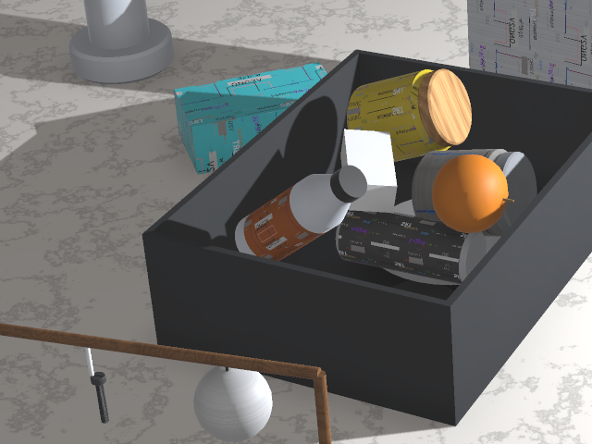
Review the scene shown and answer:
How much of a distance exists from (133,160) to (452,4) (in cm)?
50.9

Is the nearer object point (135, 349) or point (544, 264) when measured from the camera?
point (135, 349)

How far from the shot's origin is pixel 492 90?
6.096 feet

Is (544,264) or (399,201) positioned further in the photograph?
(399,201)

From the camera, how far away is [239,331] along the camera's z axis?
1634 millimetres

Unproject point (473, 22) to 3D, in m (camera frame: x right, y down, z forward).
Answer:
(0.191, -0.215, 2.009)

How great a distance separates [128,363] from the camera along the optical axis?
1.678 meters

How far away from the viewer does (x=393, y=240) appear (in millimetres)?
1705

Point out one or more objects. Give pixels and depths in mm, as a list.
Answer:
- block (374, 166): 1736 mm
- ball (232, 403): 1310 mm

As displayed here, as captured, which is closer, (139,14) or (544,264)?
(544,264)

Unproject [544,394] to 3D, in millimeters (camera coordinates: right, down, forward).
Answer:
(212, 147, 1587)

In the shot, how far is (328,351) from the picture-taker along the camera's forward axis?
1591 mm

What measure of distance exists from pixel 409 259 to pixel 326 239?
151mm

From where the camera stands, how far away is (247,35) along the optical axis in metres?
2.266

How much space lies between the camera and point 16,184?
1986mm

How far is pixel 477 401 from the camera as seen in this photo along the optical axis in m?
1.586

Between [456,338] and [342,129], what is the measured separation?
45.0cm

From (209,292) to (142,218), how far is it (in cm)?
29.1
